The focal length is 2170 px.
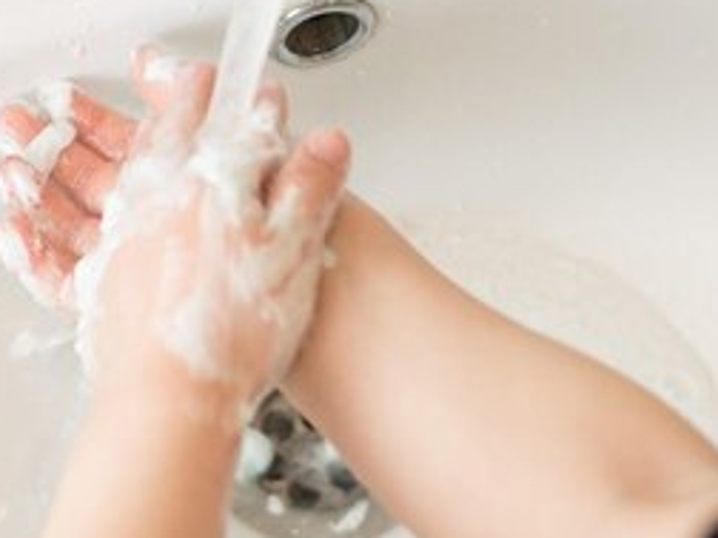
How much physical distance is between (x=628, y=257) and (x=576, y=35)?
0.09 metres

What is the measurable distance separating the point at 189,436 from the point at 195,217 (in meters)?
0.07

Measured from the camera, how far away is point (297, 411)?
76 centimetres

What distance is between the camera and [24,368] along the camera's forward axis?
29.8 inches

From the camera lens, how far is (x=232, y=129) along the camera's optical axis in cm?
67

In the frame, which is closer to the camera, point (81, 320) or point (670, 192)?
point (81, 320)

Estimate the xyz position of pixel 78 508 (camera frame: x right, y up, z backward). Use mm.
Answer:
(-79, -67, -616)

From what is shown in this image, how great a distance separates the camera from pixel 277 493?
2.54ft

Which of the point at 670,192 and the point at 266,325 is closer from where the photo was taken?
the point at 266,325

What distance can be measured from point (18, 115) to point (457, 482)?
182 millimetres

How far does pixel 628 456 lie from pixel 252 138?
149mm

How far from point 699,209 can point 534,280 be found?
0.22 ft

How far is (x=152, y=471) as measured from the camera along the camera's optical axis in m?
0.62

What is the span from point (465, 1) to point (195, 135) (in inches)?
4.7

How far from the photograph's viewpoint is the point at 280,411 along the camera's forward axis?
2.54 ft

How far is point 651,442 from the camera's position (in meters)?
0.64

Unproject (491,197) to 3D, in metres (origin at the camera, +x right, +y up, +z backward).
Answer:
(0.05, 0.03, -0.81)

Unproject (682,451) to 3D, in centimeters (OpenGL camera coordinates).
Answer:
(9, -5, -64)

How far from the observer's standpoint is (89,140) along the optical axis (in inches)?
27.5

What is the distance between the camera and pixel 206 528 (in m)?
0.62
